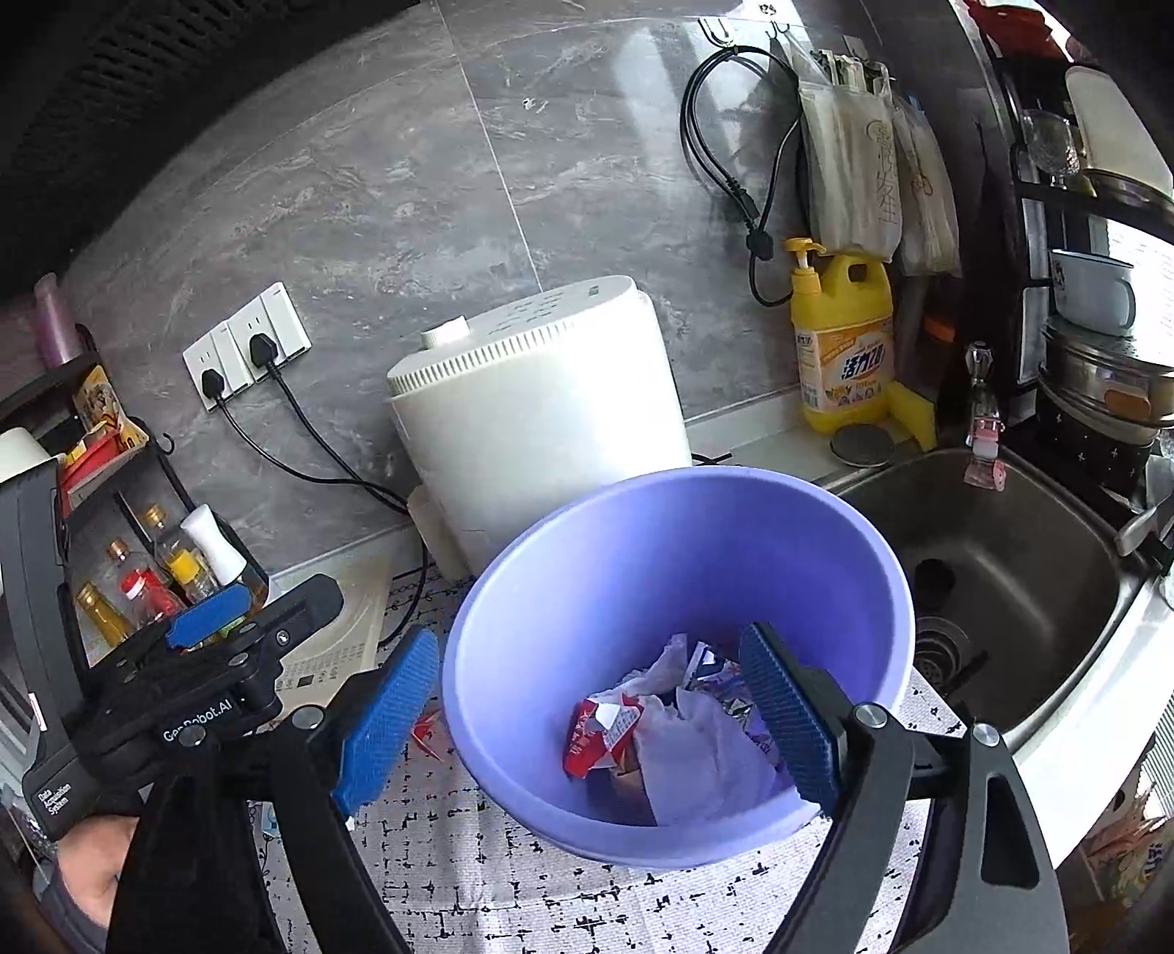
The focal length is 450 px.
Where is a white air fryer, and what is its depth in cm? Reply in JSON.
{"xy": [536, 402], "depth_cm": 25.7}
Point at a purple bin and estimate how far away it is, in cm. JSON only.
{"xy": [698, 551], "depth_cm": 25.7}
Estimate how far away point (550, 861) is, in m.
0.225
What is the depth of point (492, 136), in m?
0.339
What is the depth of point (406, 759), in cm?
31.8
